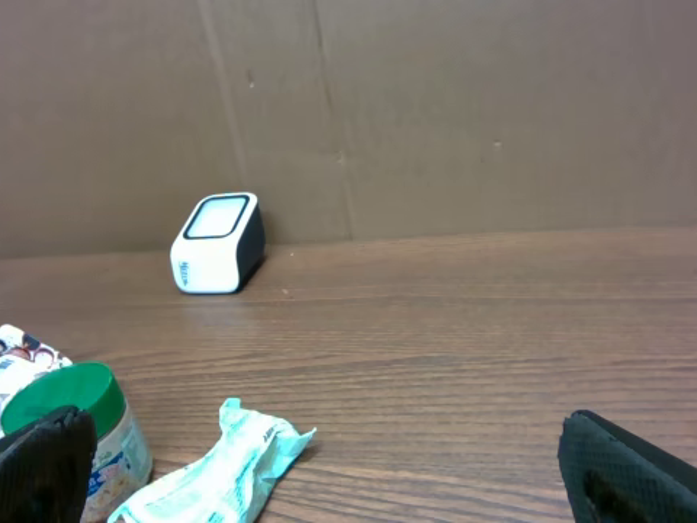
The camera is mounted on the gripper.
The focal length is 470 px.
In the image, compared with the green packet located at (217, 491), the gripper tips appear higher.
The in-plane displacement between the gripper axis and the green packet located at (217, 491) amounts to 7.1 centimetres left and 16.8 centimetres down.
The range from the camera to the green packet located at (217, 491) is 27.6 centimetres.
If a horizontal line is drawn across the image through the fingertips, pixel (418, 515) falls below it.
